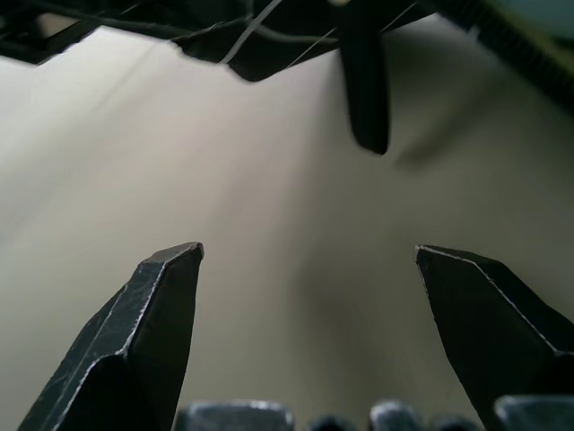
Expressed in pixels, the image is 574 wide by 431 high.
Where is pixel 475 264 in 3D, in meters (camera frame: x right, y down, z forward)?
(0.041, 0.010, 0.075)

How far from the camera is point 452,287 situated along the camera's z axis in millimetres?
84

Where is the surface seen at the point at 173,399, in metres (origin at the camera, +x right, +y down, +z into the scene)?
(-0.022, 0.037, 0.071)

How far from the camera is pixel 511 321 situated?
6.4 cm

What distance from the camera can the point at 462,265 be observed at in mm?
79

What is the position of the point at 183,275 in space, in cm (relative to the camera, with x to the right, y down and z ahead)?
(-2.3, 1.4, 8.3)

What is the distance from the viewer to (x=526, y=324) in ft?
0.202

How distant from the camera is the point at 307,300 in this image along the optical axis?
117 millimetres

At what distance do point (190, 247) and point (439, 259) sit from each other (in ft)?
0.210

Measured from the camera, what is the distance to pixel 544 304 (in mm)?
65

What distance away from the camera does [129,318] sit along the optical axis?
0.062 m

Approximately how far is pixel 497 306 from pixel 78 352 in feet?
0.250

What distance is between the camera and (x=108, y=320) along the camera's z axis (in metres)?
0.062

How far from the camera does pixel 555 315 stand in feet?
0.205
